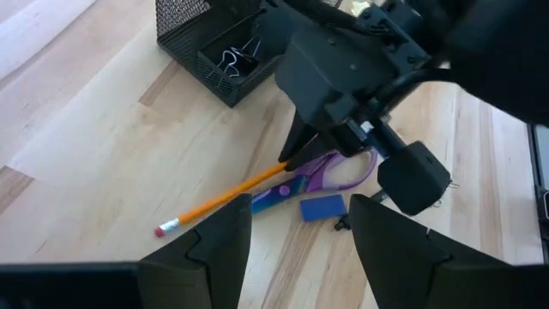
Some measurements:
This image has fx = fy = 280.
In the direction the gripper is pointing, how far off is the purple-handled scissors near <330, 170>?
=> Around 17.3 cm.
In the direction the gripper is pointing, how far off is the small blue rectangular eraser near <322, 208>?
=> Around 13.8 cm.
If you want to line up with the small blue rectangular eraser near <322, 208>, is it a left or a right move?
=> Right.
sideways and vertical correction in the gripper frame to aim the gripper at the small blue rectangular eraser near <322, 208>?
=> Right by 3.3 cm, down by 8.2 cm.
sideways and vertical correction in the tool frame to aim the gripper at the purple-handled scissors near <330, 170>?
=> Right by 4.5 cm, down by 5.7 cm.
